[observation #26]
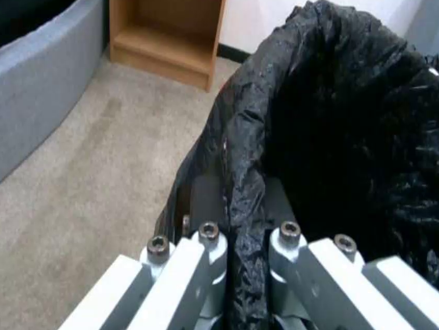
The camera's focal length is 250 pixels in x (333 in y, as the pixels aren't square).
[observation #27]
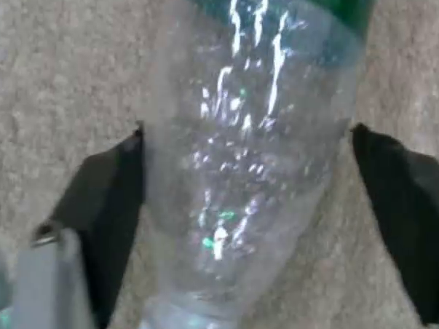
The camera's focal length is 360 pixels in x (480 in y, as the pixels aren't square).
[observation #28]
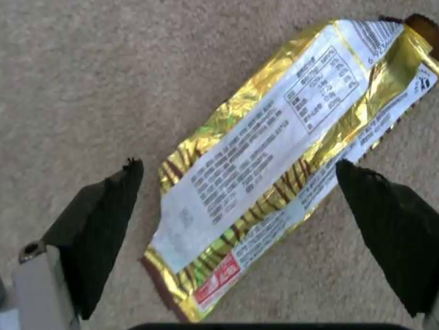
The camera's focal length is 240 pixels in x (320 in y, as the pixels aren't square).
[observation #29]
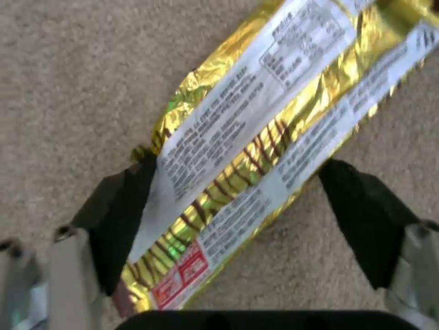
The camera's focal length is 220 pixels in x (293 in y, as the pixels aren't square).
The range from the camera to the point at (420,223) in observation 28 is 7.5 centimeters.
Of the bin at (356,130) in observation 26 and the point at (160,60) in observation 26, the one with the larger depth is the point at (160,60) in observation 26.
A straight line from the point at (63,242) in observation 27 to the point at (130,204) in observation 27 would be 3.0 centimeters long.
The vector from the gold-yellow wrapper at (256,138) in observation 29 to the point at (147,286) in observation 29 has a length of 8.3 centimeters.
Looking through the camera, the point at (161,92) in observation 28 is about 15.4 centimeters away.
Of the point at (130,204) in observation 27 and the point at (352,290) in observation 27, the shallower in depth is the point at (130,204) in observation 27.
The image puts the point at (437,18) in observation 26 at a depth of 103.5 centimeters.
